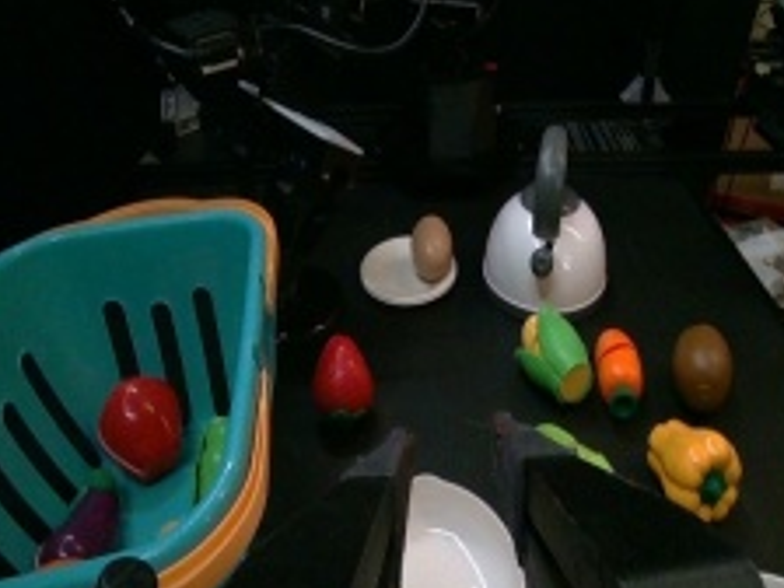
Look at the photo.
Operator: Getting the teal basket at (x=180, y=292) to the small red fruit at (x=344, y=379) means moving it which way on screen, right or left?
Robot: right
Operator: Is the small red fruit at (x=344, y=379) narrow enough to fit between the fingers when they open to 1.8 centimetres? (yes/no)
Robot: no
